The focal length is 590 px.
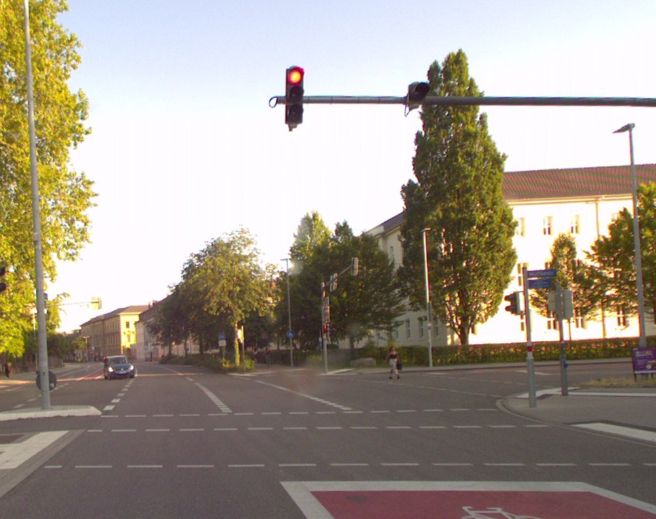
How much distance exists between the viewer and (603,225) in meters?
61.3

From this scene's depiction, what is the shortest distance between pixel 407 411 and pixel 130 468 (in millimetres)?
9542

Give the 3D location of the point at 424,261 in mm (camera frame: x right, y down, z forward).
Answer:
(5899, 283, 44416)

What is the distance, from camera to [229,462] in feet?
25.9

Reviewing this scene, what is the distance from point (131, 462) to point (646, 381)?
64.5ft

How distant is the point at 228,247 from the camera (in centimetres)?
4361

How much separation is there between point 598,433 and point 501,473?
4.99m

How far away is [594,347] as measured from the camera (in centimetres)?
4221

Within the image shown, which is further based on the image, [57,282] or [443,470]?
[57,282]

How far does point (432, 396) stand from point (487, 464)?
11.9m

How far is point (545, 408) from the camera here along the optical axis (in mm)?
16278

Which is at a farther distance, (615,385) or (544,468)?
(615,385)

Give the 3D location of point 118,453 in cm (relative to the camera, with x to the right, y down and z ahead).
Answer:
(-317, 288, 826)

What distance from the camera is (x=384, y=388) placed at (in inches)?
918

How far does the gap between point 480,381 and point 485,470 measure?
1928 cm

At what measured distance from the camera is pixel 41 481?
20.2 feet

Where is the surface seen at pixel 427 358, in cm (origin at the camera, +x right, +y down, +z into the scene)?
(585, 639, 4080)

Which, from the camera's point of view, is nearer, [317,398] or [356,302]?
[317,398]

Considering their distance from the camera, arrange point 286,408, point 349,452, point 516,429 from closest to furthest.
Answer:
point 349,452, point 516,429, point 286,408

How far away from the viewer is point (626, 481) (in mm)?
7721

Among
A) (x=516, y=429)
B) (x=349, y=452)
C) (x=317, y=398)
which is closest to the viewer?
(x=349, y=452)

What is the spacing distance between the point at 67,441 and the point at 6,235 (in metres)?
31.3

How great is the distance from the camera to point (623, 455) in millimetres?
9827
